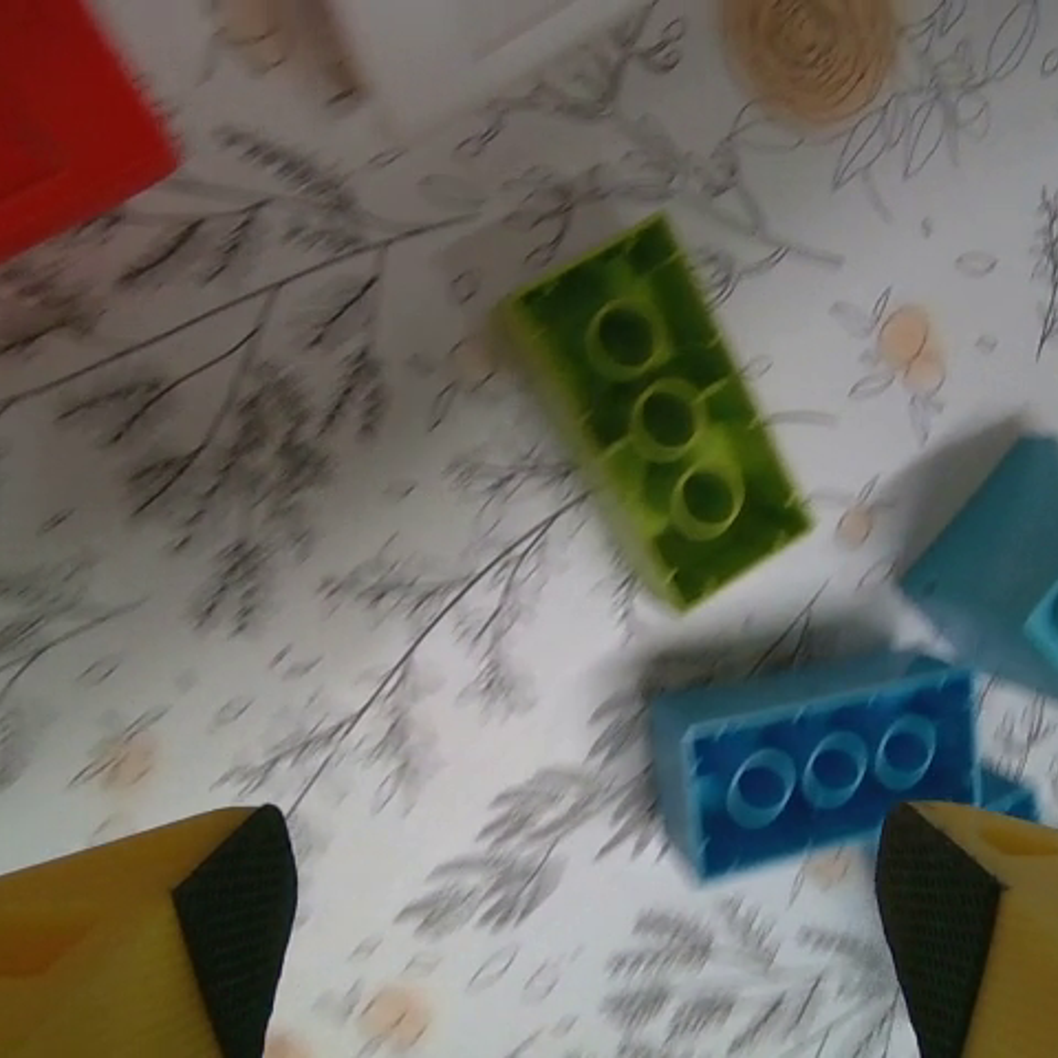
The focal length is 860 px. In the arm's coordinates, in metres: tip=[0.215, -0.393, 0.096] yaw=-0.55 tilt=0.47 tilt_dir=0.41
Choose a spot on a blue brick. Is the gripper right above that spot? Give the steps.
Blue brick: at (812, 765)
Going straight down, the gripper lands at: (473, 678)
Offset right in the image ≈ 0.061 m
Offset up in the image ≈ -0.018 m
Image right, in the arm's axes = (cos(yaw), sin(yaw)) = (cos(-0.55), sin(-0.55)) = (0.853, -0.523)
Image up, in the arm's axes = (-sin(yaw), cos(yaw)) = (0.523, 0.853)
Move = offset right · image right + offset up · image up = 0.061 · (0.853, -0.523) + (-0.018) · (0.523, 0.853) = (0.043, -0.047) m
New position = tip + move = (0.215, -0.393) + (0.043, -0.047) = (0.258, -0.440) m
Distance to move = √(0.043² + (-0.047)²) = 0.064 m
Lined up (within 0.02 m)? 0.064 ≥ 0.02, so no
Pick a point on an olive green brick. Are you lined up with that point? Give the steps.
Olive green brick: at (664, 408)
Going straight down, the gripper lands at: (473, 678)
Offset right in the image ≈ 0.032 m
Offset up in the image ≈ 0.051 m
Image right, in the arm's axes = (cos(yaw), sin(yaw)) = (cos(-0.55), sin(-0.55)) = (0.853, -0.523)
Image up, in the arm's axes = (-sin(yaw), cos(yaw)) = (0.523, 0.853)
Move = offset right · image right + offset up · image up = 0.032 · (0.853, -0.523) + 0.051 · (0.523, 0.853) = (0.054, 0.027) m
New position = tip + move = (0.215, -0.393) + (0.054, 0.027) = (0.269, -0.366) m
Distance to move = √(0.054² + 0.027²) = 0.060 m
Lined up (within 0.02 m)? 0.060 ≥ 0.02, so no
